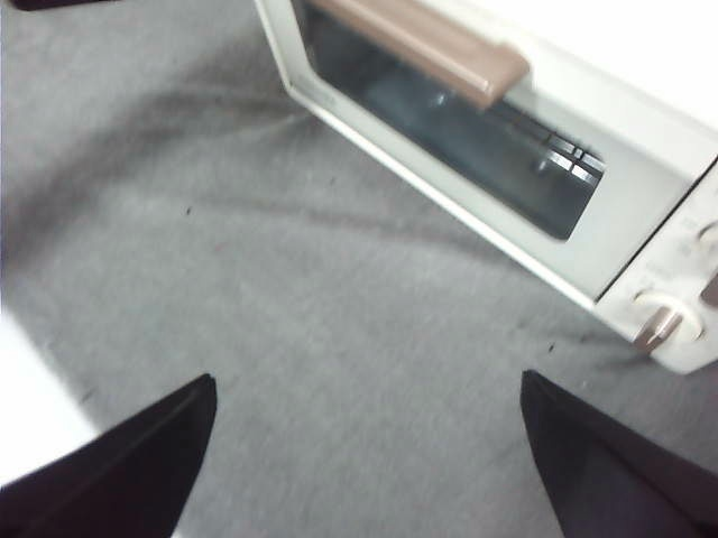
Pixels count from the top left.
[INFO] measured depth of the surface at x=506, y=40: 22 cm
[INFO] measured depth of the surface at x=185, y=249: 42 cm
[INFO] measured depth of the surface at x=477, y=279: 38 cm
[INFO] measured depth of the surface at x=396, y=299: 38 cm
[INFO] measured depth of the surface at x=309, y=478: 33 cm
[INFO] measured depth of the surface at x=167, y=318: 39 cm
